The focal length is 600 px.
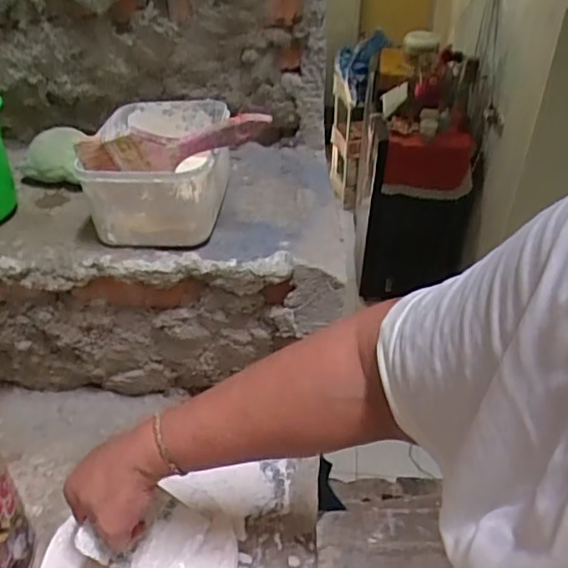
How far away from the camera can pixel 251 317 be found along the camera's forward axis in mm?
627

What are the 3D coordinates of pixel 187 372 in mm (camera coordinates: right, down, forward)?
(-110, 101, 688)

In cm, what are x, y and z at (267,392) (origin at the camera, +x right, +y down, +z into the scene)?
(-1.1, 7.5, 42.1)

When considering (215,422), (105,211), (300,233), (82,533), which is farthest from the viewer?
(300,233)

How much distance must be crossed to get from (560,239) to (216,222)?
0.428 meters

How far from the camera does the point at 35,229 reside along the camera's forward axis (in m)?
0.630

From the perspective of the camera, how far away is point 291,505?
1.988ft

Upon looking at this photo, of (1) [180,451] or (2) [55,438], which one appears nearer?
(1) [180,451]

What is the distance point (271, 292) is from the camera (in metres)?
0.607

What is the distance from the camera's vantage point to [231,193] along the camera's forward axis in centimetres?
67.9

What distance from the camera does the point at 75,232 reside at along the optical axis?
2.052 ft

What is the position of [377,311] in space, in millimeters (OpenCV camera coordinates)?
(64, 19, 416)

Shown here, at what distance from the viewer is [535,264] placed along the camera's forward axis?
0.263 metres

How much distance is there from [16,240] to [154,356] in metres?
0.184

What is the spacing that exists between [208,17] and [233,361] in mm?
379

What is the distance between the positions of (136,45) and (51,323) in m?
0.316

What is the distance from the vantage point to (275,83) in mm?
722

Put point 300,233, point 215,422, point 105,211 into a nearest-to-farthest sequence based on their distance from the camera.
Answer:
point 215,422 < point 105,211 < point 300,233

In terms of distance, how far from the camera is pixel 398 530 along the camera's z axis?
1.597 m

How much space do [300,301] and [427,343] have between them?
286mm

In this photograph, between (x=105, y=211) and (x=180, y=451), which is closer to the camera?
(x=180, y=451)

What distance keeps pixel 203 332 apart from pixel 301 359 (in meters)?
0.229

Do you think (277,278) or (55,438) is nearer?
(277,278)
